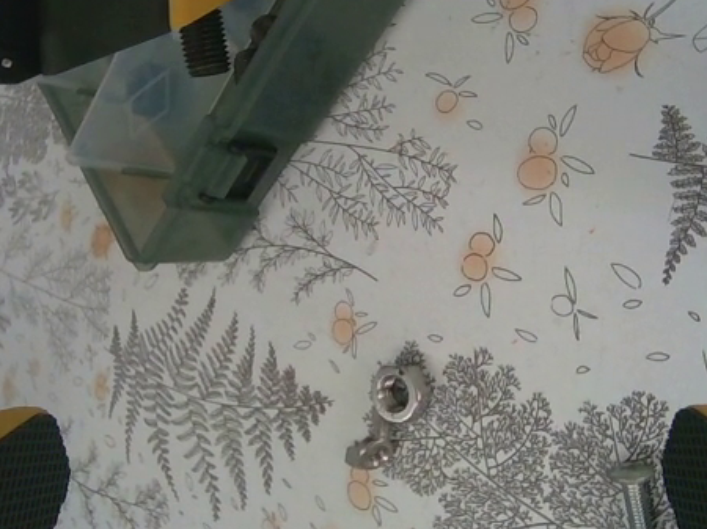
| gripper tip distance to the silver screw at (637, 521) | 11.3 centimetres |
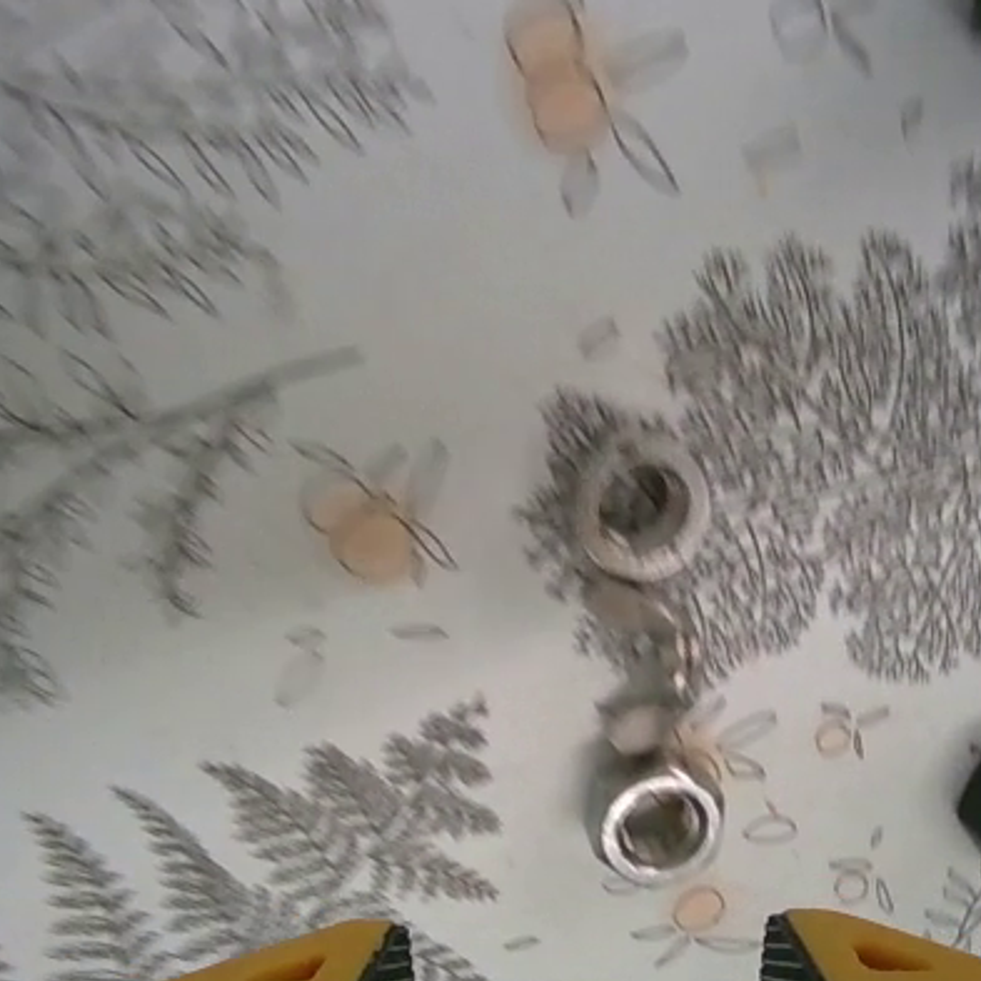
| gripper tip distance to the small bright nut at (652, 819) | 5.6 centimetres |
